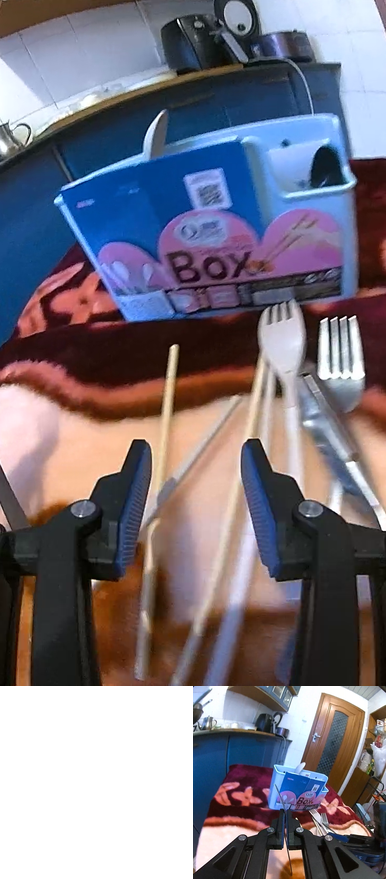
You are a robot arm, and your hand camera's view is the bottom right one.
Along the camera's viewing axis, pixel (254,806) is 0.240 m out.
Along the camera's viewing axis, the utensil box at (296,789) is 0.235 m out.
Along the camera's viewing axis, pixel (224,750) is 0.425 m out.
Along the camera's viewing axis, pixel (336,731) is 1.207 m out.
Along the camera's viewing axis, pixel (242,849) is 0.047 m out.
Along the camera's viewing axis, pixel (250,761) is 0.728 m out.
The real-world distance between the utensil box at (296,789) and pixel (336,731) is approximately 1.527 m.
